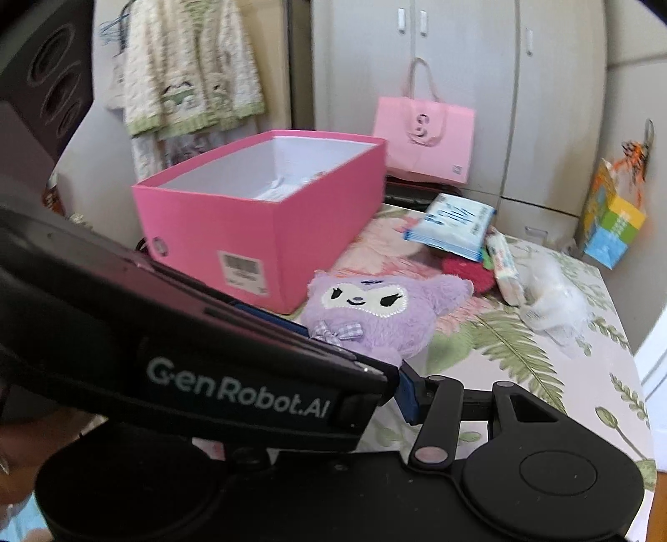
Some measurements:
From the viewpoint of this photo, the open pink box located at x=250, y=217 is 224 millimetres away.
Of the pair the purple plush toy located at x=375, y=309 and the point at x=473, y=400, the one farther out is the purple plush toy located at x=375, y=309.
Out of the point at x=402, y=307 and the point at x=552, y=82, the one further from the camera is the point at x=552, y=82.
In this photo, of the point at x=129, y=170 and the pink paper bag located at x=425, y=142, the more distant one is the point at x=129, y=170.
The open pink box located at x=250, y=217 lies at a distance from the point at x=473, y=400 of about 198 millimetres.
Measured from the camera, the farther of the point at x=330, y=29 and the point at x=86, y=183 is the point at x=86, y=183.
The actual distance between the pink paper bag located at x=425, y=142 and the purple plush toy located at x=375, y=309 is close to 881 millimetres.
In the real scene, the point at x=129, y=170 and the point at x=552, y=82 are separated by 1886 millimetres, point to point.
